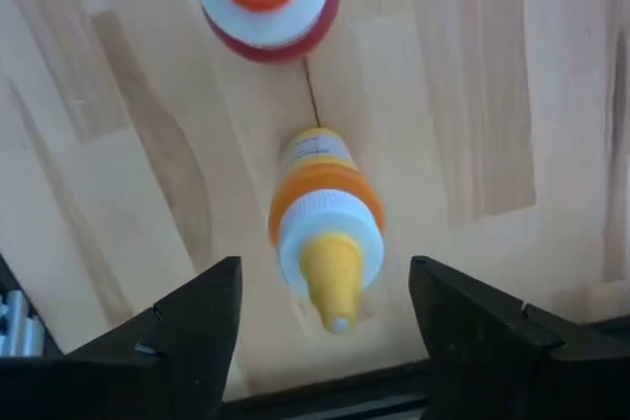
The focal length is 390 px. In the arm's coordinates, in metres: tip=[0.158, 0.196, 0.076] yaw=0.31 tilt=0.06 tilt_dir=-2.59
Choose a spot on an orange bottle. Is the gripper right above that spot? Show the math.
Orange bottle: at (322, 231)
Where the gripper would land: (332, 186)
Offset right in the picture ~ -0.003 m
Offset up in the picture ~ 0.019 m (measured in the arm's xy plane; from this camera angle, the point appears below the landing spot)
Picture right, in the arm's axes = (cos(yaw), sin(yaw)) = (cos(0.31), sin(0.31)) = (0.952, 0.305)
Picture up, in the arm's axes = (-sin(yaw), cos(yaw)) = (-0.305, 0.952)
Move = offset right * picture right + offset up * picture up = -0.003 * (0.952, 0.305) + 0.019 * (-0.305, 0.952) = (-0.009, 0.017) m
Target = tip + move = (0.158, 0.196) + (-0.009, 0.017) = (0.149, 0.213) m
Length of the move = sqrt((-0.009)**2 + 0.017**2) = 0.019 m
Lined up (within 0.02 m)? 0.019 < 0.02, so yes
